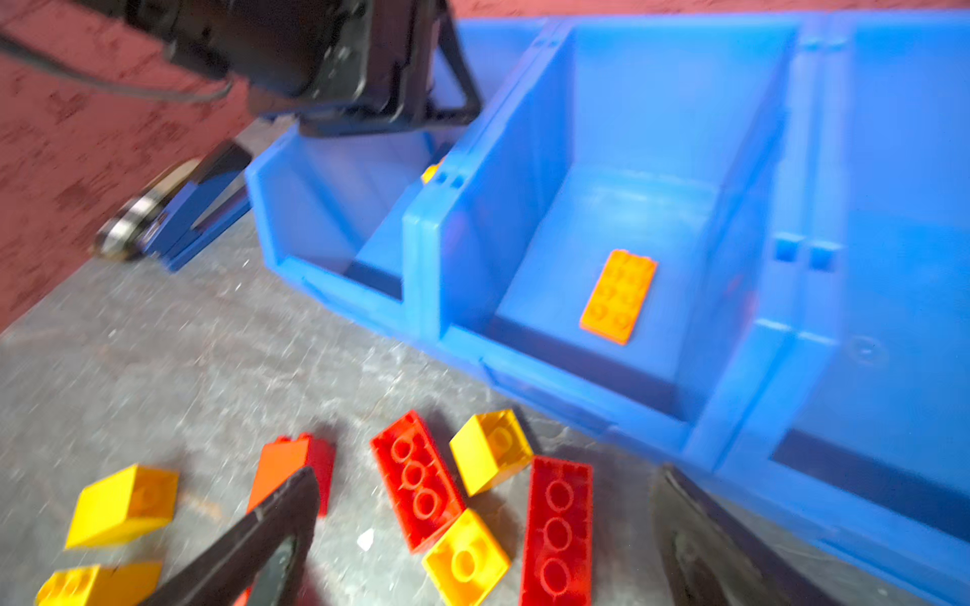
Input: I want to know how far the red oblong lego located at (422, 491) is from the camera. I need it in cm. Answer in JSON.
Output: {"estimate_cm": 19.3}
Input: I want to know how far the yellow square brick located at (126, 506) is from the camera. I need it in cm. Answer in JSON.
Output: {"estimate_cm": 21.2}
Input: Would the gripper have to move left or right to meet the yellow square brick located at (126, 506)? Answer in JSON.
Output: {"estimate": "left"}
